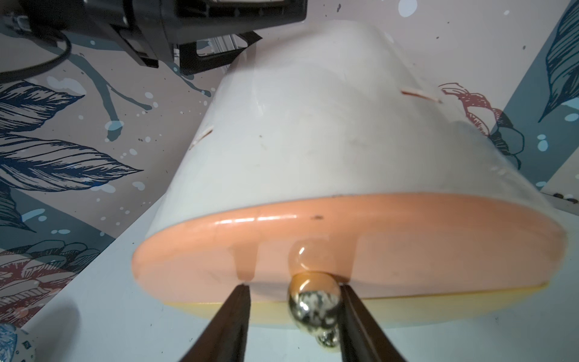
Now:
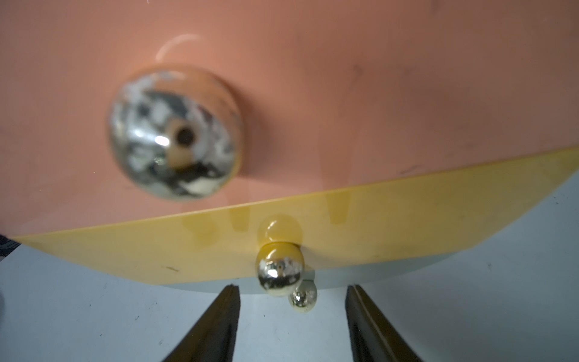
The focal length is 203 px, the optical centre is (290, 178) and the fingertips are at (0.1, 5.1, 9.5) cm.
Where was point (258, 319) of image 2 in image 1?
[293, 350]
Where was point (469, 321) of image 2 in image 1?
out of view
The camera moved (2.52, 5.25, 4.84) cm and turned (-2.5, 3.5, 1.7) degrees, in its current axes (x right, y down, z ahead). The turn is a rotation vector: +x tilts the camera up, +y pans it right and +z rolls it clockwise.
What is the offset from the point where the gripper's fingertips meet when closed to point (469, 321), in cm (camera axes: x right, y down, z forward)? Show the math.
Match in image 1: out of view, so can't triangulate
Depth by eye ≈ 17.4 cm
Right of the camera ≈ 15.4 cm
Down from the camera ≈ 11.4 cm
From the fingertips = (right, down, depth) - fingertips = (15.4, 11.4, 17.4) - (0.1, 5.1, 9.5) = (15.3, 6.3, 7.9) cm
Between the fingers? no
